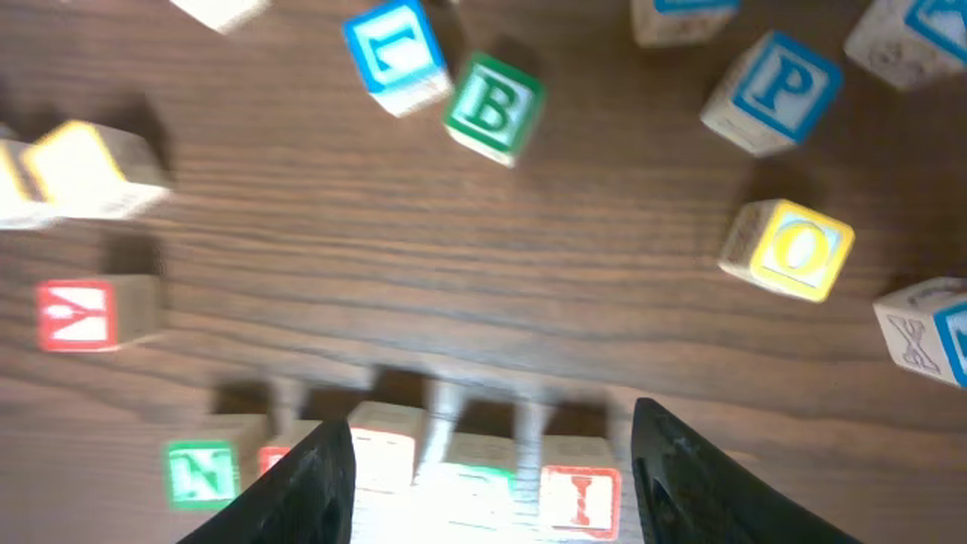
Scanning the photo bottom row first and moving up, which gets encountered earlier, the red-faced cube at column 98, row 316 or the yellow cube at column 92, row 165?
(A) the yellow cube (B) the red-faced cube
B

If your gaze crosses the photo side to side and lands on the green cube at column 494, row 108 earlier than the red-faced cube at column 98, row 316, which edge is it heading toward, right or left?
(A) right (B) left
B

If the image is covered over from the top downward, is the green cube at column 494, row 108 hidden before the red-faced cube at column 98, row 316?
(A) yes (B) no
A

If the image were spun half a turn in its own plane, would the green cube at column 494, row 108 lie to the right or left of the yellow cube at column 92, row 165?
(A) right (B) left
B

